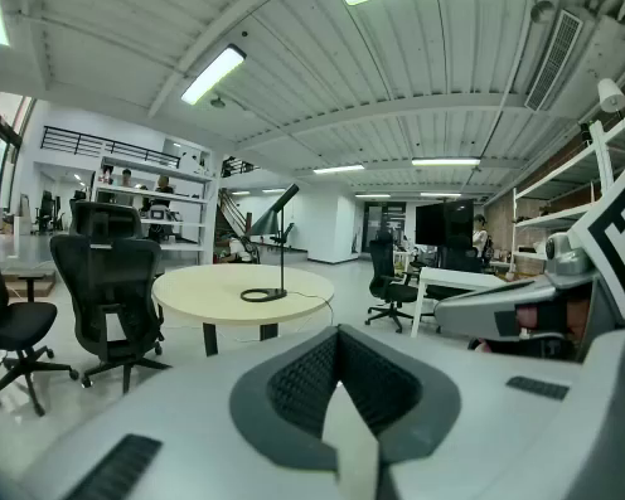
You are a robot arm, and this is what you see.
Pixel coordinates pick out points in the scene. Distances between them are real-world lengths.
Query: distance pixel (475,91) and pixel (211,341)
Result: 3.6 m
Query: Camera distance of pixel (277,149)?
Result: 4.1 m
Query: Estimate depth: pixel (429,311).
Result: 2.6 m
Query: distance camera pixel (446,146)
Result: 2.9 m
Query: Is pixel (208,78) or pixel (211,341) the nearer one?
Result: pixel (211,341)
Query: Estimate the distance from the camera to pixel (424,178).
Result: 4.5 m
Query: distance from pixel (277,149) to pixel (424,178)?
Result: 3.9 m
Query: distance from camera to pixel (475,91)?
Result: 1.3 m
